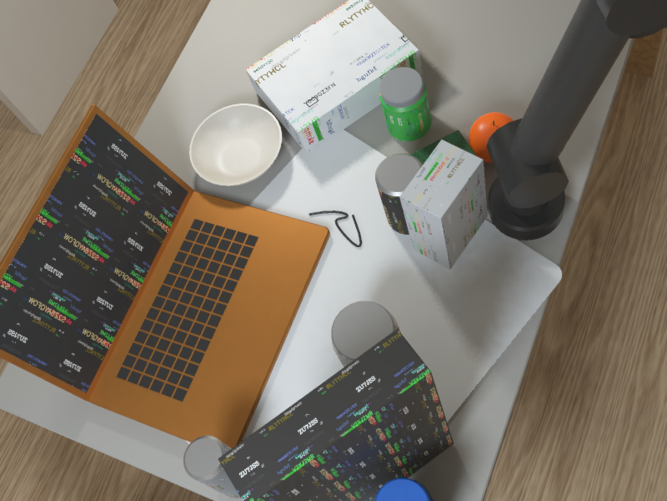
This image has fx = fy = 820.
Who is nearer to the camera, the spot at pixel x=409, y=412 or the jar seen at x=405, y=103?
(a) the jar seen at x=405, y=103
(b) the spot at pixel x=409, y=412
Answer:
b
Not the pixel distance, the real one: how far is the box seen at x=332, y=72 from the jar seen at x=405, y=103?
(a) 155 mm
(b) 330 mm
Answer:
a
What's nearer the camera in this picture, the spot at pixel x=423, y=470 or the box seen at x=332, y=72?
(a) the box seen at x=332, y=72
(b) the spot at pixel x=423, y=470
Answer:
b
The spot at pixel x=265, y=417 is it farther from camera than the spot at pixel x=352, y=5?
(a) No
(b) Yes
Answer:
a
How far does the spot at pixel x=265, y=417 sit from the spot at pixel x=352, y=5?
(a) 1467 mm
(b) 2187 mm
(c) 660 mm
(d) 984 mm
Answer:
c
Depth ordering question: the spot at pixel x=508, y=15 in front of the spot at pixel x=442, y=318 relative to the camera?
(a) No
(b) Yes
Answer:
a
